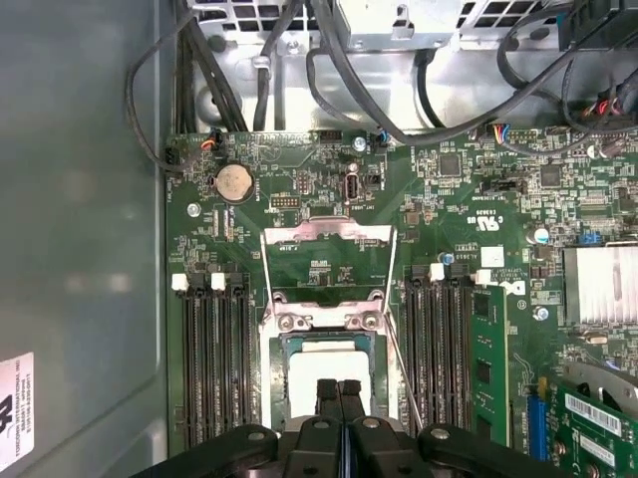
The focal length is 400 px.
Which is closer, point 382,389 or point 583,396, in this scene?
point 583,396

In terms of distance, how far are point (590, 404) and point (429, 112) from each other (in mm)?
169

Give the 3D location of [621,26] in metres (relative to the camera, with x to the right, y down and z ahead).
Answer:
(0.128, -0.091, 0.165)

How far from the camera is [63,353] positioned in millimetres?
135

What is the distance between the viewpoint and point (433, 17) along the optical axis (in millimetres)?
146

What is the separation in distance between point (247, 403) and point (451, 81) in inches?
8.88

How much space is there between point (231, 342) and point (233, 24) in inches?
7.14

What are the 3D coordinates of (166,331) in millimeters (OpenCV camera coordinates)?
(-83, 49, 220)

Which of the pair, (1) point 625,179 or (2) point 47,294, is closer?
(2) point 47,294

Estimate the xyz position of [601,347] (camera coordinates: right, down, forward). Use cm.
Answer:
(16.2, 5.9, 22.2)

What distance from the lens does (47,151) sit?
0.412 ft

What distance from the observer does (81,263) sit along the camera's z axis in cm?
14.6

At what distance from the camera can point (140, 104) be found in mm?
199

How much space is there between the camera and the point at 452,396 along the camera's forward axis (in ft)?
0.71

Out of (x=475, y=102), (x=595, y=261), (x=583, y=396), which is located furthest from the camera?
(x=475, y=102)

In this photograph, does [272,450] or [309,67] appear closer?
[272,450]

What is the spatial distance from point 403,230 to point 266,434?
0.15 meters

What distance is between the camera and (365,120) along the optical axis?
0.780 feet

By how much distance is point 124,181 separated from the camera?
7.17 inches

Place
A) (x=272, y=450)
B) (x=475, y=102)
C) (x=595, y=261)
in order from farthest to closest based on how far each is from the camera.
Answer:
(x=475, y=102)
(x=595, y=261)
(x=272, y=450)

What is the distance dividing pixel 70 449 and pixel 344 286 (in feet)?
0.47

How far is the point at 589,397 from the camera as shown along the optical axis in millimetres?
180

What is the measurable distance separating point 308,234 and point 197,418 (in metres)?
0.12
